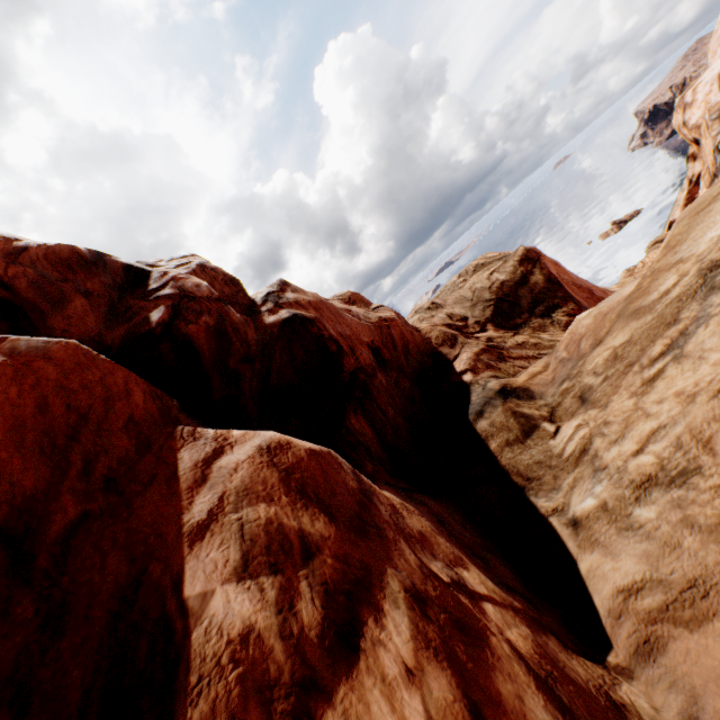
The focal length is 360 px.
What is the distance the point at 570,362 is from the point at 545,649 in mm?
6435

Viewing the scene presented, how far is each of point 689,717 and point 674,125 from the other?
4519 cm

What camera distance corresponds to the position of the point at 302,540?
3.47m

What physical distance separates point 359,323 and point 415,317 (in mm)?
7232

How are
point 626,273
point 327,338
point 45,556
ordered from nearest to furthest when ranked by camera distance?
point 45,556, point 327,338, point 626,273

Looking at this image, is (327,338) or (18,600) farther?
(327,338)

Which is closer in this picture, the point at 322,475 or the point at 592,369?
the point at 322,475

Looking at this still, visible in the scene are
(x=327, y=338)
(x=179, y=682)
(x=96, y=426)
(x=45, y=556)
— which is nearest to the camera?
(x=179, y=682)

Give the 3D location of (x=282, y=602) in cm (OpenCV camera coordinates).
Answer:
(-62, 195, 290)

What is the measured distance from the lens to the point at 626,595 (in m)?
4.53

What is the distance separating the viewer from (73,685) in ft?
8.20

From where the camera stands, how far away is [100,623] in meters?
2.82

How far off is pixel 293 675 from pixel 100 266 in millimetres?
8482

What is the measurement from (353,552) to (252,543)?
3.24 ft

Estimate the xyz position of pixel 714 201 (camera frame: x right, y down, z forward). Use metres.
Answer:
(6.36, -2.83, 6.45)

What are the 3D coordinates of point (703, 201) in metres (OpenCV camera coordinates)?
(6.59, -3.03, 6.90)

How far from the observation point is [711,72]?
26.1 m

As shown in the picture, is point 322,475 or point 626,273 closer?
point 322,475

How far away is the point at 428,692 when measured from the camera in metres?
2.57

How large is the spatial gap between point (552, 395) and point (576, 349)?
4.14ft

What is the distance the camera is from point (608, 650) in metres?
4.49

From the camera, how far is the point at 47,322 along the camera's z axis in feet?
19.4

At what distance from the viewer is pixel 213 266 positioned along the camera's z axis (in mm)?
10539
